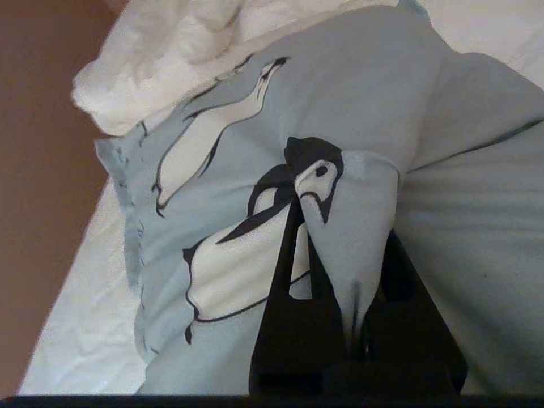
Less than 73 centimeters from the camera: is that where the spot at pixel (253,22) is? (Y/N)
N
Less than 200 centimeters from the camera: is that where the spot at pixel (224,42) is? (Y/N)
Y
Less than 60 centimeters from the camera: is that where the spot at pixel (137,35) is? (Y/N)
N
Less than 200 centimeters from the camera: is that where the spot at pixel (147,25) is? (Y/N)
Y
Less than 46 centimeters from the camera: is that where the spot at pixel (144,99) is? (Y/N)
N
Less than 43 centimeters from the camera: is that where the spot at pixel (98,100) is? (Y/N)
N
